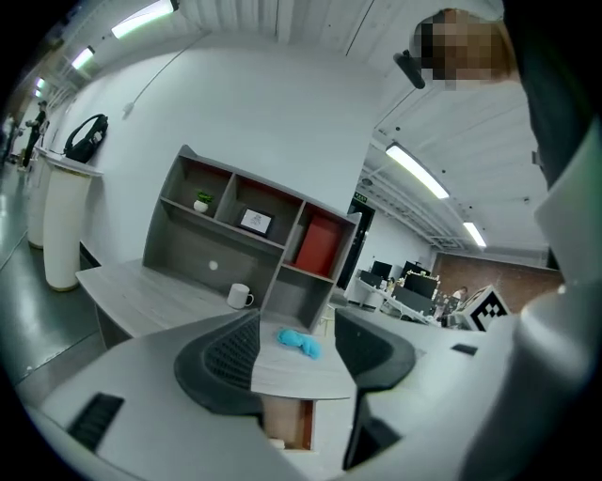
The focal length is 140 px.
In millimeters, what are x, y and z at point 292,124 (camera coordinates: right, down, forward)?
(-47, -657, 666)

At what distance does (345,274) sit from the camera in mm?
3817

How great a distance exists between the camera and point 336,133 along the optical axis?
71.0 cm

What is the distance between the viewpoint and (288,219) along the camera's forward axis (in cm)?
69.2

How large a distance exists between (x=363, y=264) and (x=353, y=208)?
1590mm

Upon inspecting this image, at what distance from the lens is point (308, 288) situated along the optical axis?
726 mm

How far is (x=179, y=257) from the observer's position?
610mm

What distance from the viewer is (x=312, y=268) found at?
0.684 meters

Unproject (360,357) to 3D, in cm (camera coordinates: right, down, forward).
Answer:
(3.4, 6.6, 6.3)

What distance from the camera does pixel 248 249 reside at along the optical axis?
0.670 meters

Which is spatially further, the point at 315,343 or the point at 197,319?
the point at 315,343

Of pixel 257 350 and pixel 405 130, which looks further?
pixel 405 130

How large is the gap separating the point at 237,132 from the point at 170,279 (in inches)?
32.45

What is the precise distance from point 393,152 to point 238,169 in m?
1.690

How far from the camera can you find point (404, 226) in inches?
149.03

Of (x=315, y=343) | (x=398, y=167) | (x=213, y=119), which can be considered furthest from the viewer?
(x=398, y=167)

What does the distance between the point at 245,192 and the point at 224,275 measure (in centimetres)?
43.5

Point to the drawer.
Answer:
(283, 427)
